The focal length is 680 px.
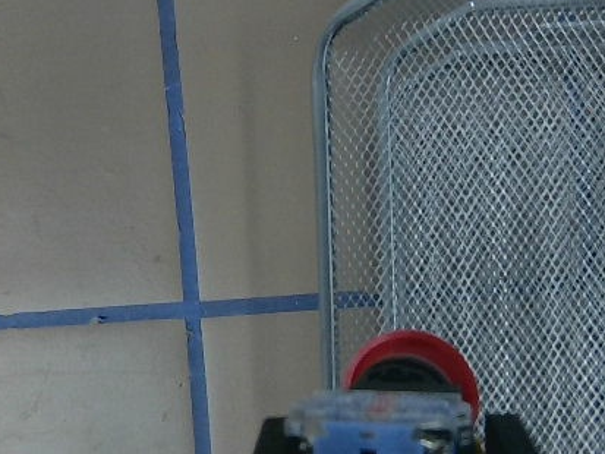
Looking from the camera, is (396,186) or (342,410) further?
(396,186)

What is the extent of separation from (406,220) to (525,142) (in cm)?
8.1

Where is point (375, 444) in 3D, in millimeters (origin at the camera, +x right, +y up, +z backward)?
(15, -43, -135)

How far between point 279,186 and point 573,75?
0.182 meters

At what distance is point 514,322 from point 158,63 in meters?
0.262

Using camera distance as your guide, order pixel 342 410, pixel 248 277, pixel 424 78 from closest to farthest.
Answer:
pixel 342 410 → pixel 424 78 → pixel 248 277

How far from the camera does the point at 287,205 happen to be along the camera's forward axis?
1.341 ft

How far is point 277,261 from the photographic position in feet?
1.350

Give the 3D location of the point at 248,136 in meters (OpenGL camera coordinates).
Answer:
(-0.033, 0.054, -0.409)

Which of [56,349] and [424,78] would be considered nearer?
[424,78]

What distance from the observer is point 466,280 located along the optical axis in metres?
0.390

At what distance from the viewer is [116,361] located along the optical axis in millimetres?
428

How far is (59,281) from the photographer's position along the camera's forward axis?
430 mm

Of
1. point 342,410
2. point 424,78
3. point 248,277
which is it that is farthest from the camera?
point 248,277

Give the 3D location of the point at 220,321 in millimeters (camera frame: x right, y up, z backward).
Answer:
(-50, -57, -418)

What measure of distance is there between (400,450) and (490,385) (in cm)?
27.5

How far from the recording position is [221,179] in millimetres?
413

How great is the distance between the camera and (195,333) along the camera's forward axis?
42.0 centimetres

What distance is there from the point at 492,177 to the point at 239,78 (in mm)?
162

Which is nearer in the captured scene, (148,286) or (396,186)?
(396,186)

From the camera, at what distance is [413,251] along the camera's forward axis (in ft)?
1.298

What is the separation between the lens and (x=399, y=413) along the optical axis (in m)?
0.140

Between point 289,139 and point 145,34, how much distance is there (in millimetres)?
109
